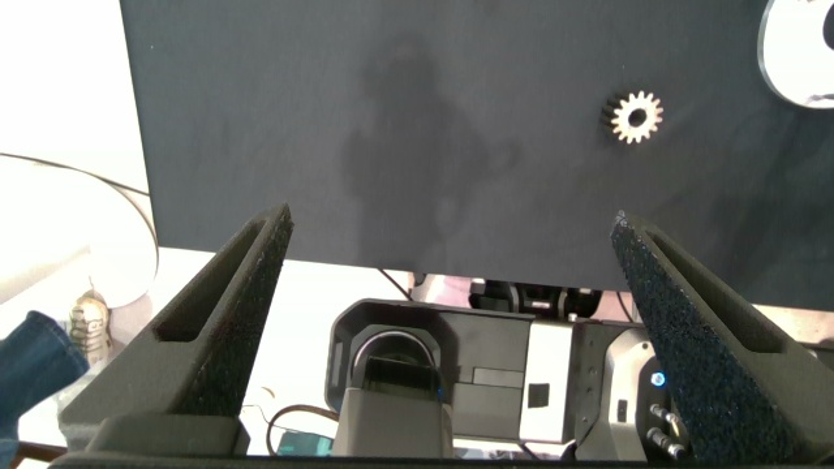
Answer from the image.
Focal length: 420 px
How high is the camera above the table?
38.1 centimetres.

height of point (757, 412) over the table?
32.8 centimetres.

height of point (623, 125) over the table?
2.4 centimetres.

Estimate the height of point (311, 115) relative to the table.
0.0 centimetres.

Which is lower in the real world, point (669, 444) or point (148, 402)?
Point (669, 444).

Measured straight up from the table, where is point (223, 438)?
33.6 centimetres.

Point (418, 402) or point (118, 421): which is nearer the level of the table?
Point (418, 402).

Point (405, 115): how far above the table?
0.0 centimetres.

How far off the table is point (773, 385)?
32.6 centimetres.

